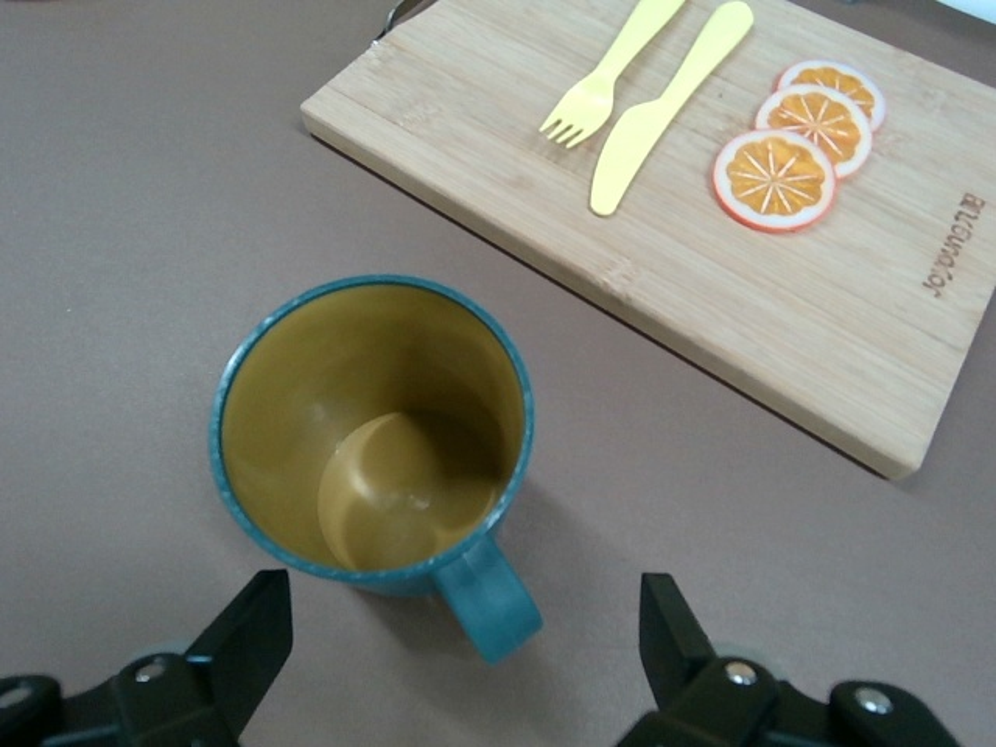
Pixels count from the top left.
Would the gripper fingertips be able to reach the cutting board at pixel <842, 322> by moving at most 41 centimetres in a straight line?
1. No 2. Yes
2. Yes
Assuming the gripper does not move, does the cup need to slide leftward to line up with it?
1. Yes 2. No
2. No
